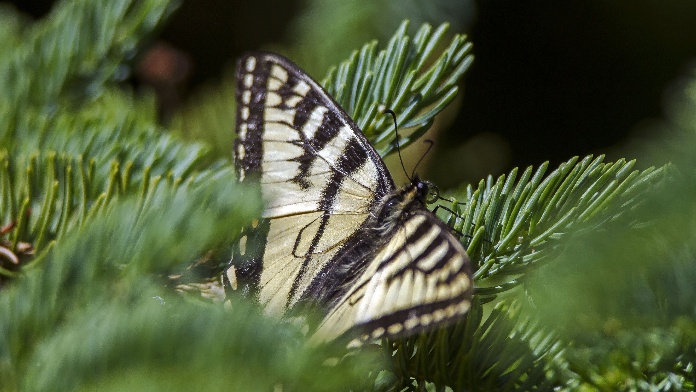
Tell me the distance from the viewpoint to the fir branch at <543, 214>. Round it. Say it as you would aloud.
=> Twelve centimetres.
